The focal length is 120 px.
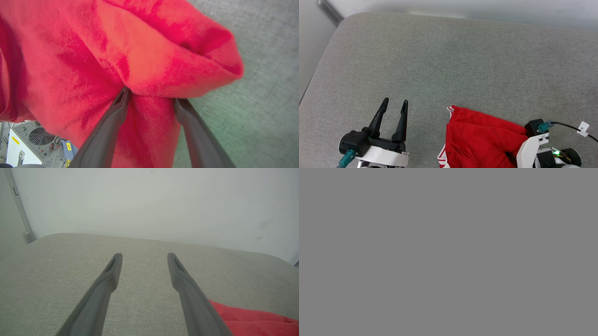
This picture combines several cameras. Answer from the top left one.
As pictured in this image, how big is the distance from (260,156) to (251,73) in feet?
0.193

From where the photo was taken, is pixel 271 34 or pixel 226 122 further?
pixel 226 122

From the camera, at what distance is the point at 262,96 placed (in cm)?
6.2

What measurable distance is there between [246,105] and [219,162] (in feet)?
0.124

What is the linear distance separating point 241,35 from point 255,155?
0.260 ft

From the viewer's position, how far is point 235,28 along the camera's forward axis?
6.0 cm

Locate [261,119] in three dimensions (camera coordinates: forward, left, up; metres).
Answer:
(0.066, -0.068, -0.023)

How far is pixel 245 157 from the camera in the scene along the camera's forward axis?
7.6 centimetres

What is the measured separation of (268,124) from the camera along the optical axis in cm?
6.6

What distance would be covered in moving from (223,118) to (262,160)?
0.131 feet

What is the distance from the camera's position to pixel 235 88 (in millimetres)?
68

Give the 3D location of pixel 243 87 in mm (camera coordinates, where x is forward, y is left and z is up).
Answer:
(65, -56, -3)

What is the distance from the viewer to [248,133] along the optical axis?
0.071m

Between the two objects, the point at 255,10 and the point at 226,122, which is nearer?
the point at 255,10

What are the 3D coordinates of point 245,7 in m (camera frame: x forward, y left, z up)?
(0.055, -0.049, 0.038)

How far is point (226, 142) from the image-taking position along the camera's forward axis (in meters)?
0.077

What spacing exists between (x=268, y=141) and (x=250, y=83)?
0.138 feet

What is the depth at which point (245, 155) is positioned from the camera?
7.5 cm

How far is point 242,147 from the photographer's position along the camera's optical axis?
75 mm

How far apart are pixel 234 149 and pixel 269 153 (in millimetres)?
21
